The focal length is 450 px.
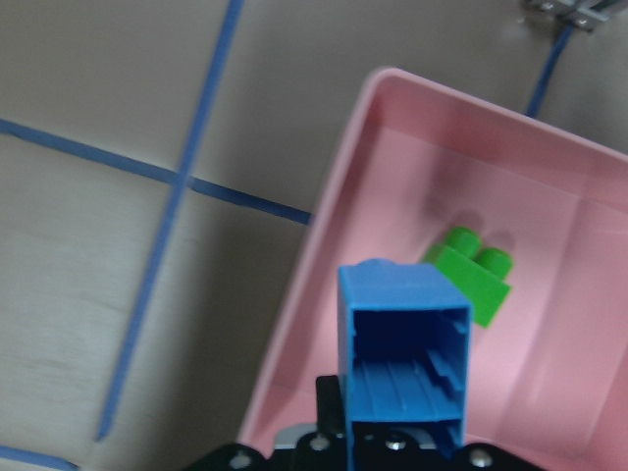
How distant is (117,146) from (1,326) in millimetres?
160

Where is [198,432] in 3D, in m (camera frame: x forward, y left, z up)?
(0.364, 0.094, -0.156)

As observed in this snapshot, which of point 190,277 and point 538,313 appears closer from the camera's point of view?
point 190,277

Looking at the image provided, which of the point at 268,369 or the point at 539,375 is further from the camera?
the point at 539,375

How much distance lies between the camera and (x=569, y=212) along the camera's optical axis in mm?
378

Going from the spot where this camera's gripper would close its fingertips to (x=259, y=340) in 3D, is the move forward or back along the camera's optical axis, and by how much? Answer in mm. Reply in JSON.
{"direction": "forward", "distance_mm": 201}

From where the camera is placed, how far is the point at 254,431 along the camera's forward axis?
11.19 inches

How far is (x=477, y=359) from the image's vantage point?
38.3 centimetres

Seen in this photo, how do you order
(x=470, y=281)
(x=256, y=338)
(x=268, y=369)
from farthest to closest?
(x=256, y=338), (x=470, y=281), (x=268, y=369)

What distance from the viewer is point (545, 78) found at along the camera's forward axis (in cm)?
36.6

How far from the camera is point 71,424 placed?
0.35 m

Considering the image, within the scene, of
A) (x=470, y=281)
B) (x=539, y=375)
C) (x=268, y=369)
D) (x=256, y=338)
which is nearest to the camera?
(x=268, y=369)

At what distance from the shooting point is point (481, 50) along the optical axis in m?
0.36

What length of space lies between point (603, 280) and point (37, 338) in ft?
1.51

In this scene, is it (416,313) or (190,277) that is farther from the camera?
(190,277)

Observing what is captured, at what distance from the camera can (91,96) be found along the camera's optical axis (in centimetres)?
32.9

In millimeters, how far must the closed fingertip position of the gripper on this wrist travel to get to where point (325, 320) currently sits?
203

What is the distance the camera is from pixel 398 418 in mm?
125

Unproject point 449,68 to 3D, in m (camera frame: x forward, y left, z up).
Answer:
(0.356, -0.104, 0.133)

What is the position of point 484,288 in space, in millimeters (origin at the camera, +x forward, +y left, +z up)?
(337, -124, -38)

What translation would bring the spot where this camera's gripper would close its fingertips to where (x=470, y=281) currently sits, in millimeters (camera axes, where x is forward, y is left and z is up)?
(175, -101, 25)

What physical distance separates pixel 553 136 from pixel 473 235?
0.317 feet

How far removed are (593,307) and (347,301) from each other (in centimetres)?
35.2

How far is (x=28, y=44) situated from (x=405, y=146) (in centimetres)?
28.3

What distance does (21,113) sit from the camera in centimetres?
32.5

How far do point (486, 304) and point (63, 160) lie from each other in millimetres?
328

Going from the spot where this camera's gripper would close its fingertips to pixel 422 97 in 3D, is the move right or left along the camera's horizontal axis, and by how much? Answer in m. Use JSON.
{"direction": "right", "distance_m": 0.050}
